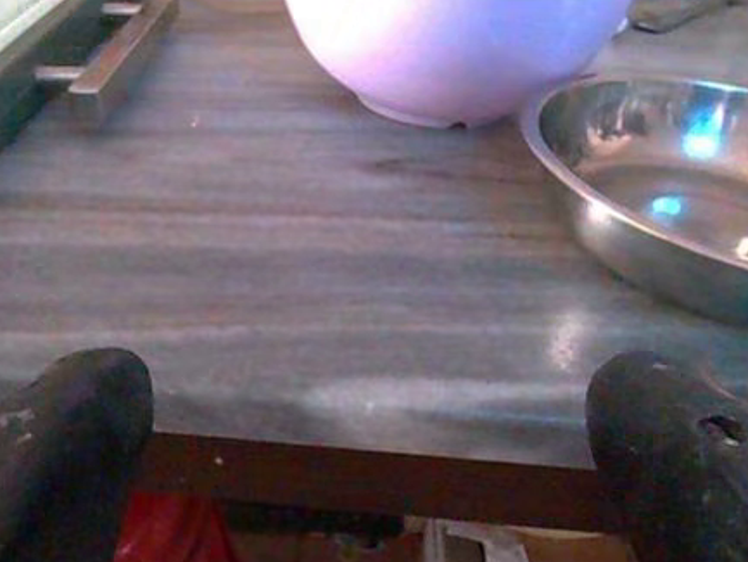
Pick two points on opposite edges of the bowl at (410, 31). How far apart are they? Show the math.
Actual span ≈ 11.2 cm
Edge pixels: (296, 31), (615, 31)
Span in the image = 615 - 296 = 319 px
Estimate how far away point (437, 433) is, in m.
0.169
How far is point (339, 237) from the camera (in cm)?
21.4
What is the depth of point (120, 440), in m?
0.090
